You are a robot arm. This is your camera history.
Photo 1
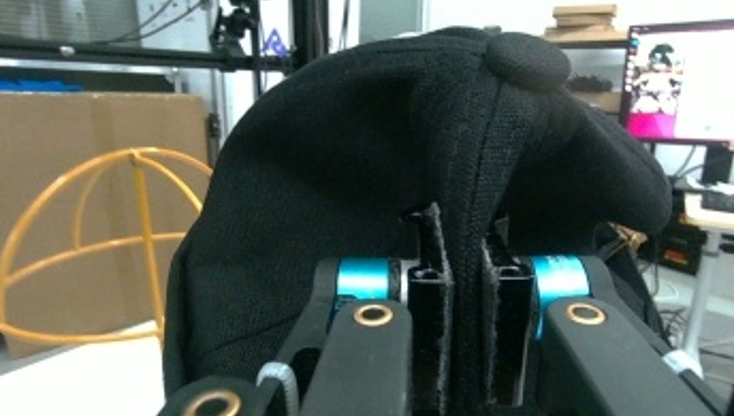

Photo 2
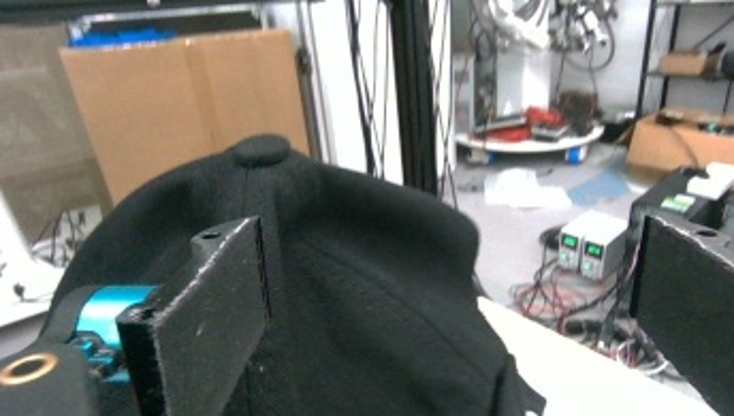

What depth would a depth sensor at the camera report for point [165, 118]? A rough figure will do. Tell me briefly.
Somewhere near 1.6 m.
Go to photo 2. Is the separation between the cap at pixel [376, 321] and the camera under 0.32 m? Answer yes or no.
yes
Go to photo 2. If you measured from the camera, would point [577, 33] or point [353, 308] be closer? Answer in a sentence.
Point [353, 308] is in front.
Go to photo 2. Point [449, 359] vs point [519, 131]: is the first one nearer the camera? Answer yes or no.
yes
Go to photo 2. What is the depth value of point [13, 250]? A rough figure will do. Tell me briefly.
1.8 m.
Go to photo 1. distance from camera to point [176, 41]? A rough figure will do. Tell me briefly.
Looks like 1.9 m.
